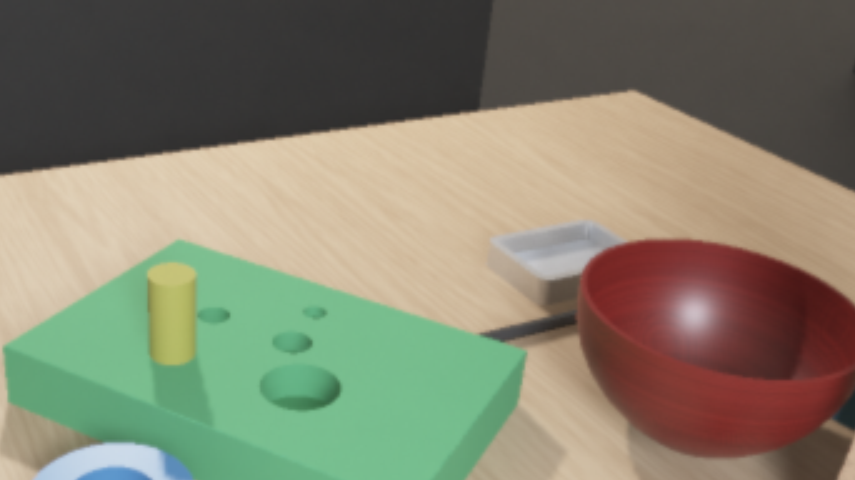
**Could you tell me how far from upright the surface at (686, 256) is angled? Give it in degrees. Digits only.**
4

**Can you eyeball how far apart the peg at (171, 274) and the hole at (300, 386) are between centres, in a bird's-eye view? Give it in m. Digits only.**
0.06

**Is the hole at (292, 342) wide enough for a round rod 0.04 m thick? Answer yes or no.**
no

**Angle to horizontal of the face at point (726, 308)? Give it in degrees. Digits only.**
67

